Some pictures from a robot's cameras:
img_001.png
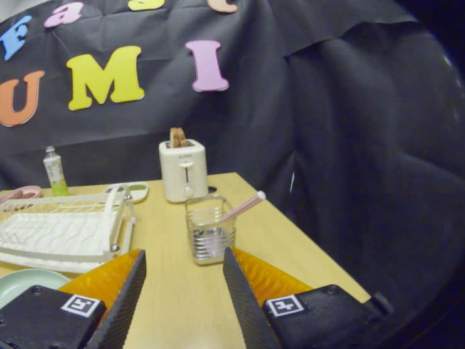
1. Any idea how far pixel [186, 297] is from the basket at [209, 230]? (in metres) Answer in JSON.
{"result_m": 0.123}
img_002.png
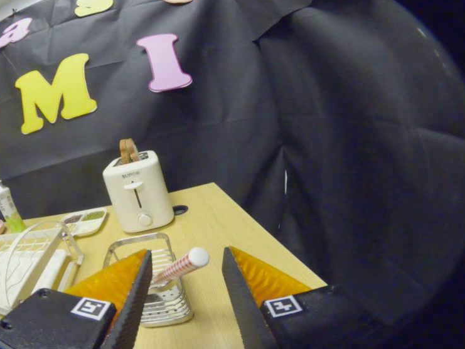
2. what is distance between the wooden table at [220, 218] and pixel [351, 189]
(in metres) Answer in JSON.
{"result_m": 0.436}
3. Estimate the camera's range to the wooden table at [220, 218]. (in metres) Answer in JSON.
{"result_m": 0.441}
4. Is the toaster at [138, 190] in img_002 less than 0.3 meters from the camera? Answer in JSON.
{"result": false}
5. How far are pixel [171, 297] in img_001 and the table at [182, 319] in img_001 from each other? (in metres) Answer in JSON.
{"result_m": 0.046}
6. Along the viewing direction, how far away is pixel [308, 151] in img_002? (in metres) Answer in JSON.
{"result_m": 0.721}
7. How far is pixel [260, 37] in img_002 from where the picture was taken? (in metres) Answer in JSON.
{"result_m": 0.683}
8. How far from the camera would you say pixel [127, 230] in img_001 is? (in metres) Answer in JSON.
{"result_m": 0.356}
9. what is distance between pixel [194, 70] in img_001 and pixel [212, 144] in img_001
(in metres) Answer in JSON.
{"result_m": 0.390}
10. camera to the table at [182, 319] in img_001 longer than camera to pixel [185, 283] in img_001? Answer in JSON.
{"result": false}
